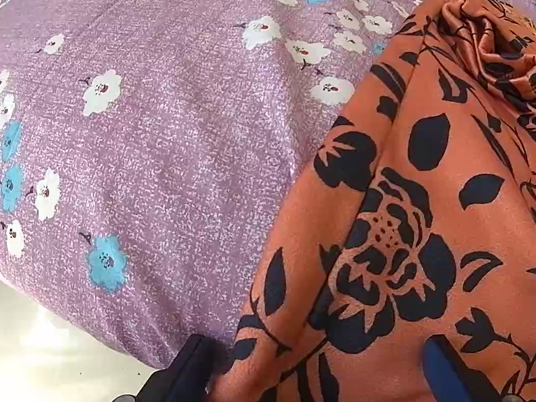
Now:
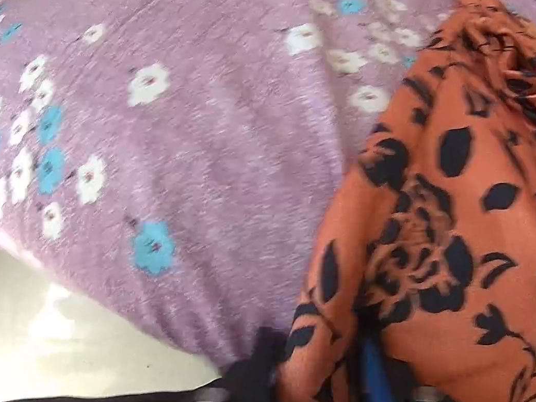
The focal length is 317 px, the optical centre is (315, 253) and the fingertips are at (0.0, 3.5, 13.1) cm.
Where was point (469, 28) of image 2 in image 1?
[445, 12]
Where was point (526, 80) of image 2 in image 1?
[508, 63]
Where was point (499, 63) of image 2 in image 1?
[478, 47]
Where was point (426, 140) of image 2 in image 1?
[396, 131]
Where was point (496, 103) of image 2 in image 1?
[474, 89]
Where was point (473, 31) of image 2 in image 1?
[450, 15]
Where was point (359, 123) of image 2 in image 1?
[320, 117]
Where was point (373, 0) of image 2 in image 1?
out of view
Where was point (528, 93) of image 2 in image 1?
[510, 76]
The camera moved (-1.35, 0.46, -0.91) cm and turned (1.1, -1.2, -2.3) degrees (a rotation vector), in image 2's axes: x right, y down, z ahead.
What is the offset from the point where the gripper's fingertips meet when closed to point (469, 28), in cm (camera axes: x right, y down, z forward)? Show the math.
Match in image 1: (445, 12)
Lens distortion: too large to triangulate
Estimated depth ~ 17.3 cm
Right of the camera ~ 11.6 cm
Down from the camera ~ -17.0 cm
Offset = (right, down, depth) - fingertips = (11.6, -17.0, 17.3) - (0.0, 3.5, 13.1) = (11.6, -20.5, 4.2) cm
Is that point where the fingertips would close? no
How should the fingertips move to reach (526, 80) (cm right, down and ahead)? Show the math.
Match in image 1: (508, 63)
Lens distortion: too large to triangulate
Estimated depth ~ 16.4 cm
Right of the camera ~ 15.2 cm
Down from the camera ~ -12.5 cm
Offset = (right, down, depth) - fingertips = (15.2, -12.5, 16.4) - (0.0, 3.5, 13.1) = (15.2, -16.0, 3.3) cm
Is that point where the fingertips would close? no
